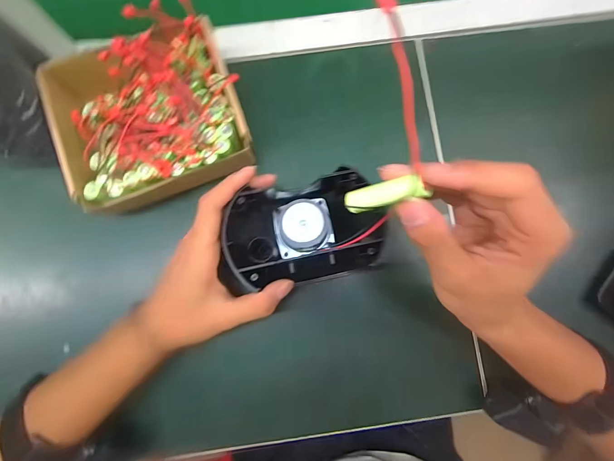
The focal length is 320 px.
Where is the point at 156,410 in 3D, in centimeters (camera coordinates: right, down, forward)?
(-14.2, 17.0, 29.8)

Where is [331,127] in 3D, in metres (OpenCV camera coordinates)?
(0.038, -0.157, 0.483)

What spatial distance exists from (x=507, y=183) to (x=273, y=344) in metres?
0.265

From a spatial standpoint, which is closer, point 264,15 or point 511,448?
point 264,15

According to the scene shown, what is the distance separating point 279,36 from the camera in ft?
1.156

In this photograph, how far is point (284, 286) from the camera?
26.2cm

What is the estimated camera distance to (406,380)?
1.075ft

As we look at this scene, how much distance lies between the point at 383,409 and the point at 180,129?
33.7cm

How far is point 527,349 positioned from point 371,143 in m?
0.351

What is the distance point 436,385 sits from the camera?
32.1 cm

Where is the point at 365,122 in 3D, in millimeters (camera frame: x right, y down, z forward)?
(90, -166, 485)

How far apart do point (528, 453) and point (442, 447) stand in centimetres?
91.4

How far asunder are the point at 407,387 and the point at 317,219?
203 millimetres

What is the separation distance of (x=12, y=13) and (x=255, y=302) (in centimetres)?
31.8

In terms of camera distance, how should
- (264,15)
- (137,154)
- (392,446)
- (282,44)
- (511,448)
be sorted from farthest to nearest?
(511,448) > (264,15) > (392,446) > (282,44) > (137,154)

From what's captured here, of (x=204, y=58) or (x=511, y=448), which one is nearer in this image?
(x=204, y=58)

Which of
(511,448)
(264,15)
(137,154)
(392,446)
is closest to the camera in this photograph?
(137,154)

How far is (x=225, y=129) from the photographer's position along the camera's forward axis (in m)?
0.287

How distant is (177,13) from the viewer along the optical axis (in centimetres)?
66.9

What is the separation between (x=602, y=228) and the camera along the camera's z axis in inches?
15.59

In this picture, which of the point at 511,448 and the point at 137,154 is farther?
the point at 511,448

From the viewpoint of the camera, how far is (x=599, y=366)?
24.8 centimetres

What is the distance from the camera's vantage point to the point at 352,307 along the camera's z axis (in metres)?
0.344
